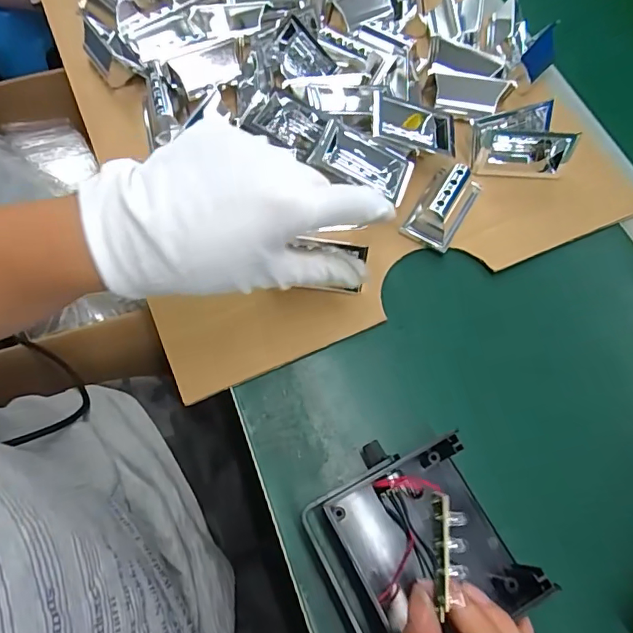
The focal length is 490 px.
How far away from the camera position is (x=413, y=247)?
0.338m

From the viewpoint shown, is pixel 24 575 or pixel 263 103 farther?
pixel 263 103

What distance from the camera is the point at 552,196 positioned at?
0.358 meters

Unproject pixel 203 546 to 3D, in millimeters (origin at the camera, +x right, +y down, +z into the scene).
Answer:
(-90, 183, 387)

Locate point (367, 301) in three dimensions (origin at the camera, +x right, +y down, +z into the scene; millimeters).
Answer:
(33, -10, 321)

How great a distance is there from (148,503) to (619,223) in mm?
412

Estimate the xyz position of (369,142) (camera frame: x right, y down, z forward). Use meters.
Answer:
(0.036, -0.118, 0.331)

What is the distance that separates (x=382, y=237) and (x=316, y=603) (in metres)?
0.229

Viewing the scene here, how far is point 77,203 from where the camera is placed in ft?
0.778

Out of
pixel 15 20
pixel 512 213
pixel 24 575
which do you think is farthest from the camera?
pixel 15 20

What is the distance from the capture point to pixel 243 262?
236mm

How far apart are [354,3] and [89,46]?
0.218 meters

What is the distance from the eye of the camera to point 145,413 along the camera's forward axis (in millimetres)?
454

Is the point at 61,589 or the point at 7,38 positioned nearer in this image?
the point at 61,589

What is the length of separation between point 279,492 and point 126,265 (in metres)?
0.149

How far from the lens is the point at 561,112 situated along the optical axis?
1.275 feet

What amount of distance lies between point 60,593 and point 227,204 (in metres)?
0.196

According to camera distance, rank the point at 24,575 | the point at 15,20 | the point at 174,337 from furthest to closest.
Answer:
1. the point at 15,20
2. the point at 174,337
3. the point at 24,575

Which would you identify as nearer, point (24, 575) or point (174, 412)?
point (24, 575)

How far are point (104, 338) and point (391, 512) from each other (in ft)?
1.314

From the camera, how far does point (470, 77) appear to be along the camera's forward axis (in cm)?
36.6

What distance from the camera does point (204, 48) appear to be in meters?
0.366

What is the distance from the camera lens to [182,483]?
41.6 centimetres
